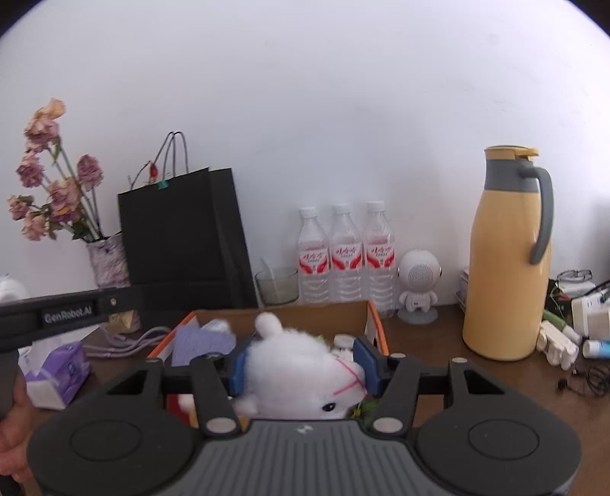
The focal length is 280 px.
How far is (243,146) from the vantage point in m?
0.529

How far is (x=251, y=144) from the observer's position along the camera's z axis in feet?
1.725

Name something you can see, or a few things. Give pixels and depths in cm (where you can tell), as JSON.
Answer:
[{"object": "box", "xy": [378, 324], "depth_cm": 38.6}, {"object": "yellow jug", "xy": [507, 260], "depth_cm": 31.6}, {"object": "lilac cloth", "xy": [198, 340], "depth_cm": 41.1}, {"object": "tissue pack", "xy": [61, 368]}]

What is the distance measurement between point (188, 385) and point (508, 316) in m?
0.414

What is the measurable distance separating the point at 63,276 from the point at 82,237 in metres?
0.361

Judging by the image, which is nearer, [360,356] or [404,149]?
[360,356]

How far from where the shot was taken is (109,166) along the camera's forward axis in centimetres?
57.9

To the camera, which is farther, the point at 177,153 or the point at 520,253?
the point at 177,153

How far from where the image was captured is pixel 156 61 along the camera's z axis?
0.478 m

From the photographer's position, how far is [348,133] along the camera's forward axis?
1.621 ft

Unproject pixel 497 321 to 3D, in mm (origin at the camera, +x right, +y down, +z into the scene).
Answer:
(282, 68, 345)

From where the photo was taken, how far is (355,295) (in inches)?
21.16

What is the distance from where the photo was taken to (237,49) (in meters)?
0.457

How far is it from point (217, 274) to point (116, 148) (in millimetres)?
470

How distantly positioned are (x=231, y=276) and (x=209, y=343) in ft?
0.469

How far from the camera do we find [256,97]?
49.2 cm

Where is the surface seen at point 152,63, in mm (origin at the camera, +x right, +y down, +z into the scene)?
(-384, -527, 480)
